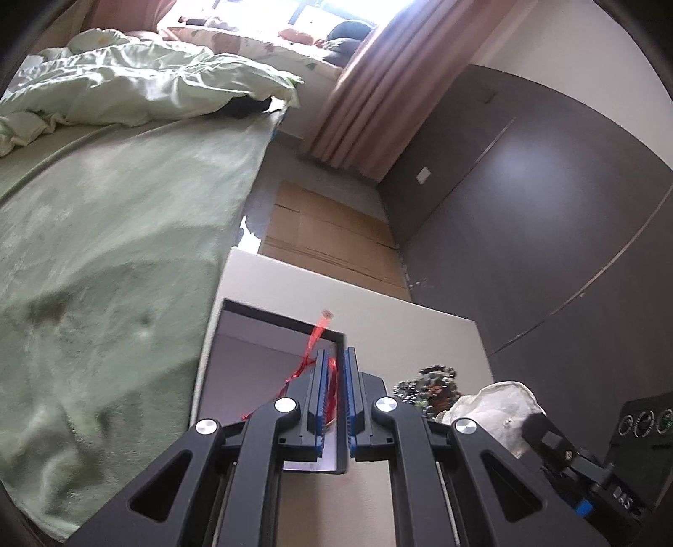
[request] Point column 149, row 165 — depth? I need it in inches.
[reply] 11.4
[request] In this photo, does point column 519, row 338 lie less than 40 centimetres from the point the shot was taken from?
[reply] No.
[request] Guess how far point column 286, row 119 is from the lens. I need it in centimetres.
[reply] 139.0
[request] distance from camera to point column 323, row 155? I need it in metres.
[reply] 1.488
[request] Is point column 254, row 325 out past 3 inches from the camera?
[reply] Yes.
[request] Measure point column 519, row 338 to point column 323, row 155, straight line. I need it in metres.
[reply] 1.461
